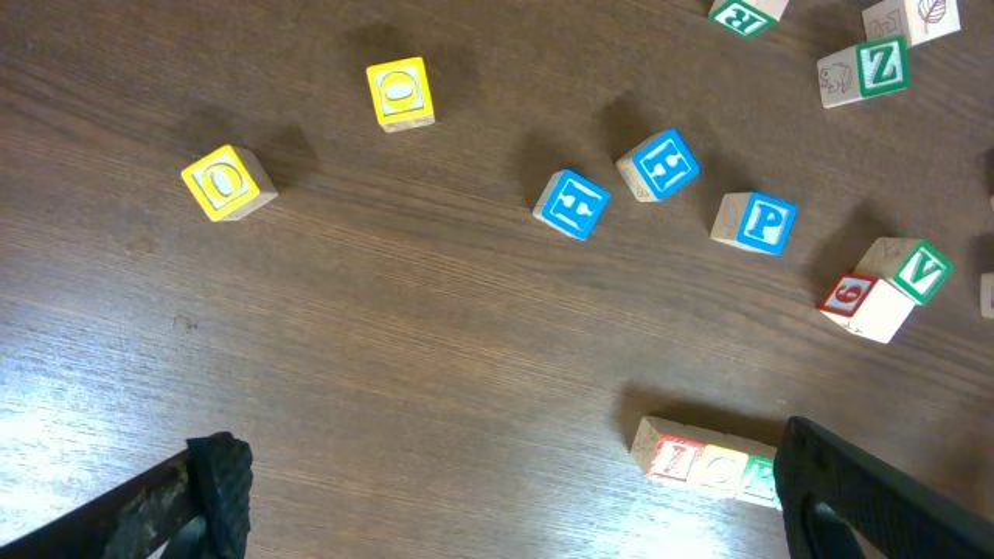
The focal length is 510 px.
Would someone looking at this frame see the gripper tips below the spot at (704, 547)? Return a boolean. False.
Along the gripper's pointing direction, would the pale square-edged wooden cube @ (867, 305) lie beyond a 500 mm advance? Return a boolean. False
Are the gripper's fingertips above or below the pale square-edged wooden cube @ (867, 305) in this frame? The gripper's fingertips appear below the pale square-edged wooden cube @ (867, 305) in the frame.
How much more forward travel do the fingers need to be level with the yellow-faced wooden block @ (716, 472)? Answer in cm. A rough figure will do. Approx. 16 cm.
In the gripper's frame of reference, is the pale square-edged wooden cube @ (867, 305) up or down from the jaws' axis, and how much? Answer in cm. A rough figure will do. The gripper should go 7 cm down.
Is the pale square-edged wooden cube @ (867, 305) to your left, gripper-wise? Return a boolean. False
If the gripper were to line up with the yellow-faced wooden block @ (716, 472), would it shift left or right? I'd say right.
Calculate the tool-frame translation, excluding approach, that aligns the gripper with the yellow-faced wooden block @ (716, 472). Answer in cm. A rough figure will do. Move the gripper 14 cm right and 17 cm down.
